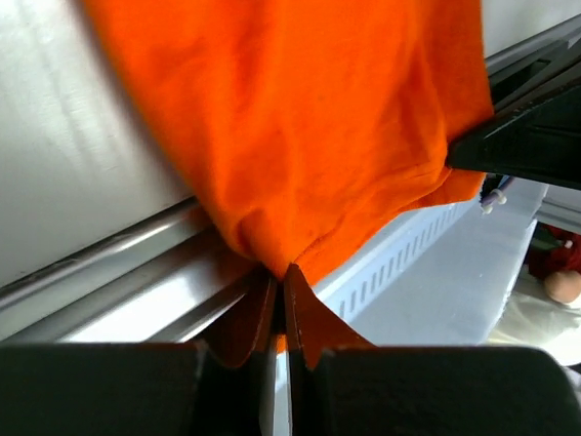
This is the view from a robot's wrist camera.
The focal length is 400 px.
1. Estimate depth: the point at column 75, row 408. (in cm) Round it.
~3 cm
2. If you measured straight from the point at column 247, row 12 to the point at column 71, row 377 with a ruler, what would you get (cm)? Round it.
~11 cm
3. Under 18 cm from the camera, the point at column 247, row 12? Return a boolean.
true
